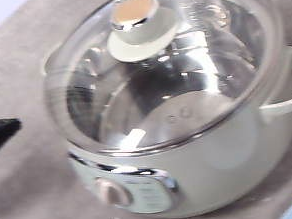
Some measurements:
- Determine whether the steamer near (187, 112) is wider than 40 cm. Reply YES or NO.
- NO
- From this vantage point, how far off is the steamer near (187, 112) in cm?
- 54.1 cm
